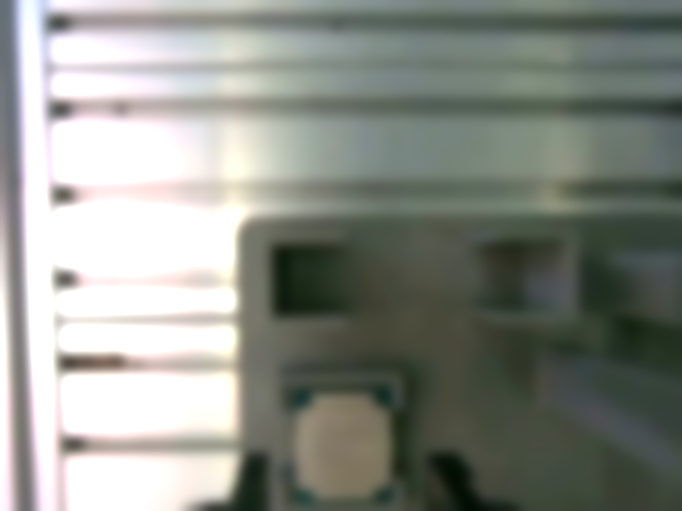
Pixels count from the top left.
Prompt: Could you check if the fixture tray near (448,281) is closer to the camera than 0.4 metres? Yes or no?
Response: Yes.

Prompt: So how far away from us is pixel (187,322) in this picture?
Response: 0.239 metres.

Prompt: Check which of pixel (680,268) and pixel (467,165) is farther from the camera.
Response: Pixel (467,165).

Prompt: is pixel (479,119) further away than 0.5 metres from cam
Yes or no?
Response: No.

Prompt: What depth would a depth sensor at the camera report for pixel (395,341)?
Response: 0.239 metres.

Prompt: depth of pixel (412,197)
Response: 0.247 metres.

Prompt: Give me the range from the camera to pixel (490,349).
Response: 0.243 metres.

